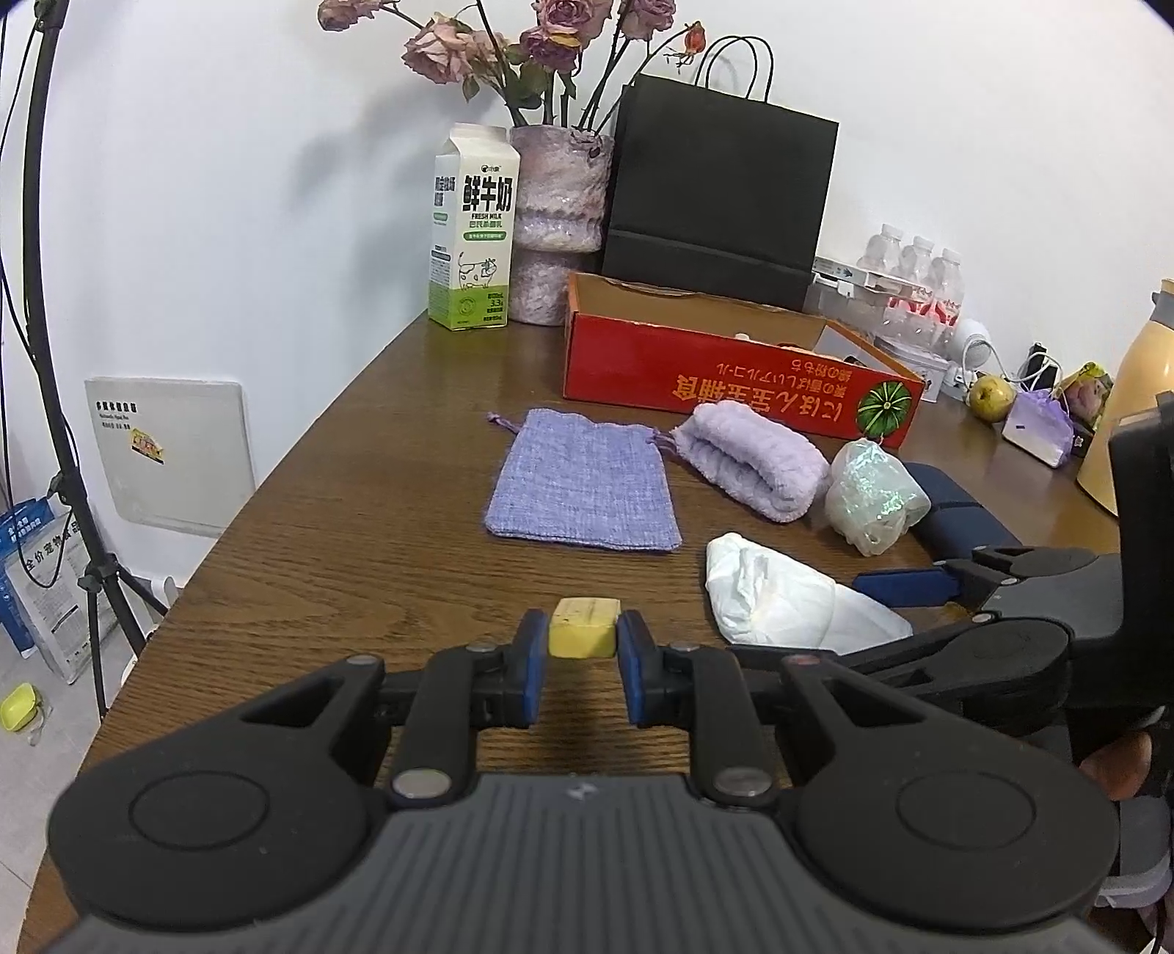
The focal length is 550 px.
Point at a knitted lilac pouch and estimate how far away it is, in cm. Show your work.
Location: (585, 481)
Edge pixels: (501, 470), (668, 489)
Span in pixels = √((668 - 501)² + (489 - 470)²) = 168 px
Actual span ≈ 9.5 cm
Depth = focal length · actual span / span in pixels = 550 · 9.5 / 168 = 31.1 cm
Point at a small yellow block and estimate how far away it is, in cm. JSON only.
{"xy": [585, 621], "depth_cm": 14.8}
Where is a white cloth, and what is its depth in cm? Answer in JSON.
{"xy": [768, 597], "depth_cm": 21.9}
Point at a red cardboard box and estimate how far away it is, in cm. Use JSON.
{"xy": [658, 349], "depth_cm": 40.4}
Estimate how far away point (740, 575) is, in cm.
23.4
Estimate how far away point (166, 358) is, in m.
0.72
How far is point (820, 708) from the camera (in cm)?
7.5
